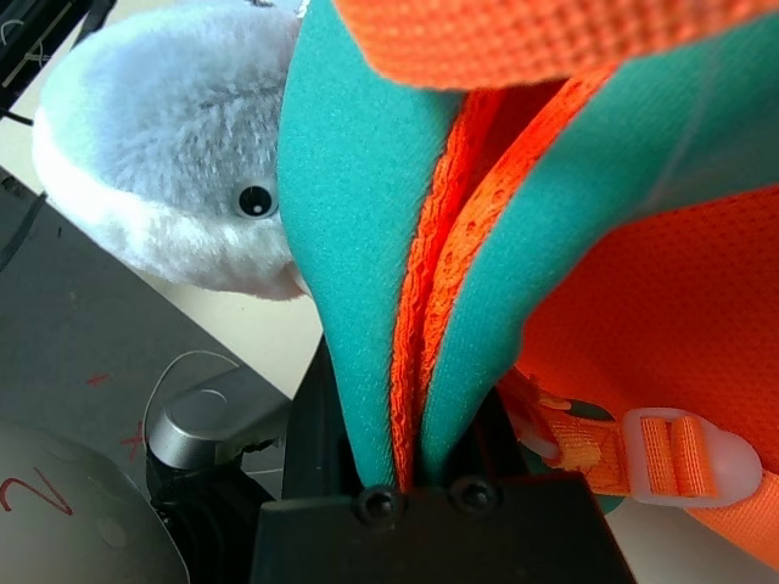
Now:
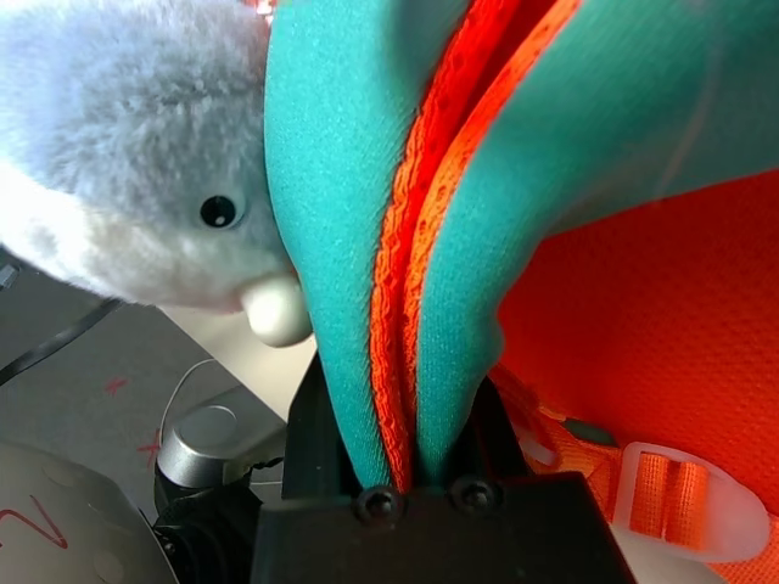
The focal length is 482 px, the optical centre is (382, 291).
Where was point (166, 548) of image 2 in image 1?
[164, 521]
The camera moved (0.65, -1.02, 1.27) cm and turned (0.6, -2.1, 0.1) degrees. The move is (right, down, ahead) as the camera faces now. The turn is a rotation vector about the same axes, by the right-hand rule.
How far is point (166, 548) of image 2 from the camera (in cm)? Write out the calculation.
In image 1: (164, 521)
Lens distortion: small
With the camera's turn undone = (164, 521) rotated by (-0.6, 2.1, -0.1) degrees = (184, 524)
Parallax in y = 524 − 548 = -24 px
Pixels from centre = 524 − 291 = 233 px
Depth = (focal length × move down − pixels from centre × move ahead) ÷ parallax = (482 × (-1.02) − 233 × 1.27) ÷ (-24) = (-491.64 − 295.91) ÷ (-24) = -787.55 ÷ (-24) = 32.8 cm
